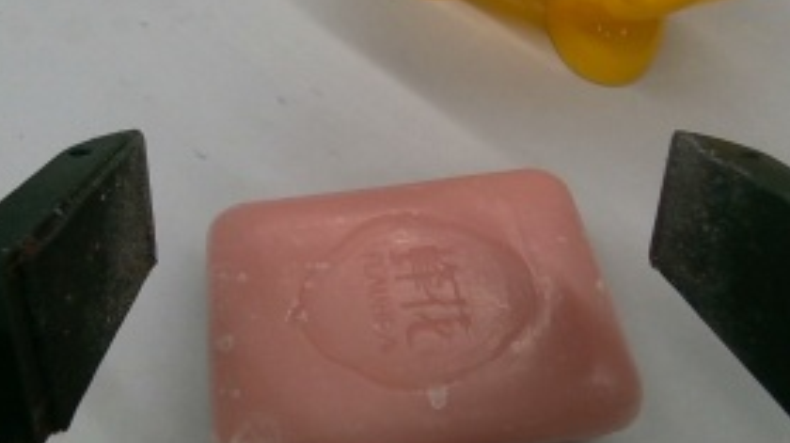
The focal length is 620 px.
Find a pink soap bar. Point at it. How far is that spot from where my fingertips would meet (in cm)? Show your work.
Where the fingertips would meet: pixel (400, 176), depth: about 11.2 cm
Pink soap bar: pixel (421, 345), depth: about 10.7 cm
Ahead = object depth - fingertip depth = 10.7 - 11.2 = -0.5 cm
Right of the fingertips: about 0.3 cm
Down from the fingertips: about 2.9 cm
Total distance = sqrt(ahead^2 + right^2 + down^2) = sqrt((-0.5)^2 + 0.3^2 + 2.9^2) = 3.0 cm
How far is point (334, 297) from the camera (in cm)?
11.1
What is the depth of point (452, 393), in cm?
10.4
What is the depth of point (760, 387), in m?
0.132
